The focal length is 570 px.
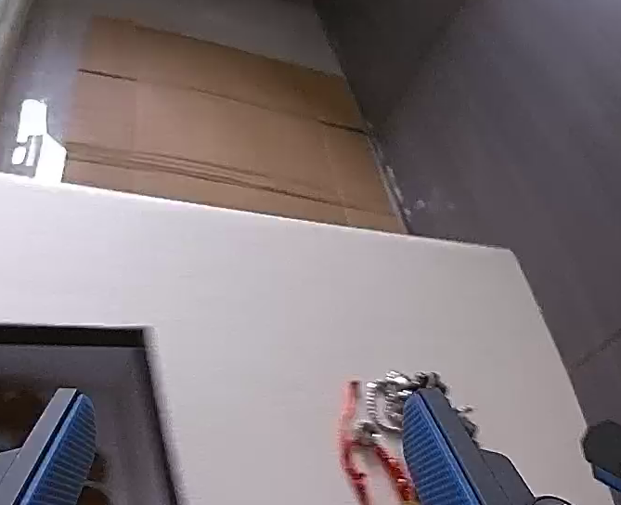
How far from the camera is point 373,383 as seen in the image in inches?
12.23

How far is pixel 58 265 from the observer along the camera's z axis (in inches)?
10.47

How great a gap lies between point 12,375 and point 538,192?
834 mm

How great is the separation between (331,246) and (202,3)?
1.293 meters

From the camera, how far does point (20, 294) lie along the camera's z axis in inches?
9.71

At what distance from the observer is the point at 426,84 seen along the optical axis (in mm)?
1159

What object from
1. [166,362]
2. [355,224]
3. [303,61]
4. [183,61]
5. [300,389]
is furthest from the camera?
[303,61]

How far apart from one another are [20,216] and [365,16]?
1.321 metres

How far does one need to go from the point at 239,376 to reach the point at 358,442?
7.1 centimetres

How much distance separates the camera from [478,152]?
0.995 m

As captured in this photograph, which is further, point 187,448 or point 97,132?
point 97,132

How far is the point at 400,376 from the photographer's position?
31.7cm

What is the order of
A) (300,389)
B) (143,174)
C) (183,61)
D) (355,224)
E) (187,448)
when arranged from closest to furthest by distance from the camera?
(187,448) < (300,389) < (143,174) < (355,224) < (183,61)

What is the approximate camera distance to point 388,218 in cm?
115.7

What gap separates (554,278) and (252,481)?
694 mm

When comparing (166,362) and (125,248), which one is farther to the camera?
(125,248)

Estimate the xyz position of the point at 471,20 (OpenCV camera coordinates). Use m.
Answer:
(0.328, -0.455, 1.041)

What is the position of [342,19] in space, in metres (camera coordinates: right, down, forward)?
(0.102, -0.650, 1.513)

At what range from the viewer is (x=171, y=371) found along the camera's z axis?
0.262 m

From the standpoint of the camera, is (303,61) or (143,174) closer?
(143,174)

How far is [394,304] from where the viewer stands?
1.175 ft

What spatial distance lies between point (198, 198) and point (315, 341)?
2.291 ft

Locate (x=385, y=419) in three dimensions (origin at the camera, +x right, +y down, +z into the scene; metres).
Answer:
(0.042, 0.090, 0.301)
